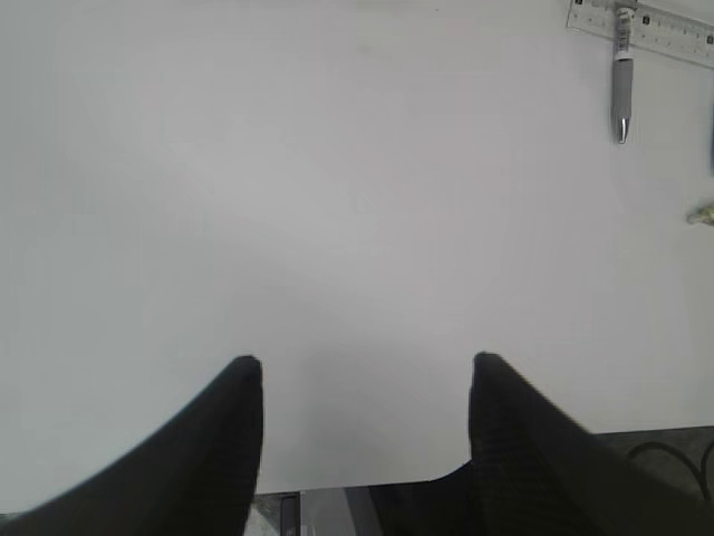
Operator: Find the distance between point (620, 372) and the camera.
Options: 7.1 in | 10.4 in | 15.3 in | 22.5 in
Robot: 15.3 in
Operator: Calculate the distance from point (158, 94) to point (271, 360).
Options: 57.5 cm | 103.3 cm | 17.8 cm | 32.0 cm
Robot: 17.8 cm
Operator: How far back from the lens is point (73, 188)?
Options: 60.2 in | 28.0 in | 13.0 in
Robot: 13.0 in
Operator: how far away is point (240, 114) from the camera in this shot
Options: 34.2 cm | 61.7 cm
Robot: 34.2 cm
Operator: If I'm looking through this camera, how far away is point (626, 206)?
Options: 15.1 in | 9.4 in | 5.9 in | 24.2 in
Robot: 15.1 in
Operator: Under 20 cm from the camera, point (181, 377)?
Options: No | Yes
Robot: No
